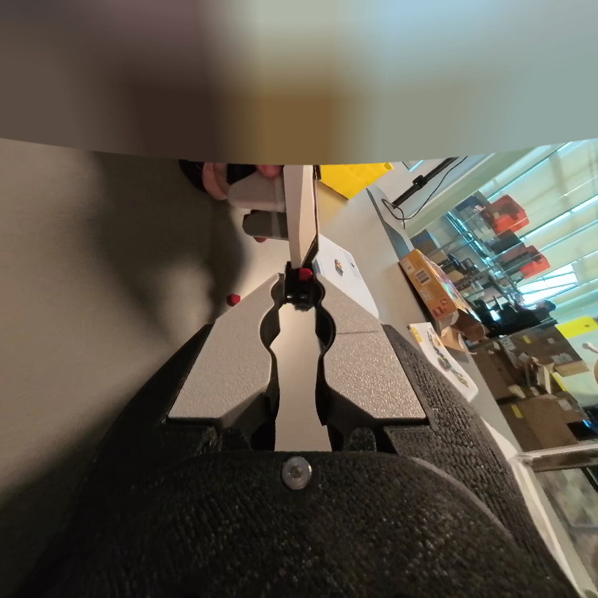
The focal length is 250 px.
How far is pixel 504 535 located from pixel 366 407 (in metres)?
0.03

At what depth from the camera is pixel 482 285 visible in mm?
4694

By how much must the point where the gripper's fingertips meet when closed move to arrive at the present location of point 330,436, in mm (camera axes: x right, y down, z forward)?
(23, 114, 29)

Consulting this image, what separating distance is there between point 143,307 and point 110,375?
0.131ft

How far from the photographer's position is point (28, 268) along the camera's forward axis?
11.8 centimetres

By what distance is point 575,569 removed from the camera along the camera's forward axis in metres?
0.34

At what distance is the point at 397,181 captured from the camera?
10.967ft

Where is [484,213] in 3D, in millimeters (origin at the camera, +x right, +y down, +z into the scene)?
(2492, -1147, 3377)

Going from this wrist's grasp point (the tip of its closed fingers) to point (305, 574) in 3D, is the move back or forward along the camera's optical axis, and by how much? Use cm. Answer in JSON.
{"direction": "back", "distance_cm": 11.5}

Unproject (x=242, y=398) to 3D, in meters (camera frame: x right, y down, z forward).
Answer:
(-0.016, 0.027, 0.069)

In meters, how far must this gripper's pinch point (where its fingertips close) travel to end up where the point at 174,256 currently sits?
0.09

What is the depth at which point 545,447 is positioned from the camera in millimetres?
1943

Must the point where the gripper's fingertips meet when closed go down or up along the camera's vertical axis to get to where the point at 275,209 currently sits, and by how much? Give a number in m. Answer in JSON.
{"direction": "up", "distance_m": 0.044}

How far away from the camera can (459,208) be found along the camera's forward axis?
337.8 centimetres

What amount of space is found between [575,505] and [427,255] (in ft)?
11.43

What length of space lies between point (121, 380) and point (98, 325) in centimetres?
3.0

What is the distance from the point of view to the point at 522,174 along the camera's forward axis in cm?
355.6

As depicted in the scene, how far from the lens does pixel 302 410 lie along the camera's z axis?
17.9 cm

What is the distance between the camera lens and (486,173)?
2.98 meters

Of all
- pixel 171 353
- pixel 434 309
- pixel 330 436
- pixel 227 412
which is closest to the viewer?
pixel 227 412

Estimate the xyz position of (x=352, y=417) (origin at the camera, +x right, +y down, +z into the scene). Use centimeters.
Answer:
(1.4, 3.2, 6.7)

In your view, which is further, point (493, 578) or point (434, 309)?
point (434, 309)

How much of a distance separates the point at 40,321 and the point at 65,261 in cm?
3.6

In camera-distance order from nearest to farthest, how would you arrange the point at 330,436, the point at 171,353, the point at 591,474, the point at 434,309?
the point at 171,353 < the point at 330,436 < the point at 434,309 < the point at 591,474

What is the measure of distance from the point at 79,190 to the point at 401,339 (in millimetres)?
200

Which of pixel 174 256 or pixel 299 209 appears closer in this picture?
pixel 299 209

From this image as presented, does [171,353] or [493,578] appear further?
[171,353]
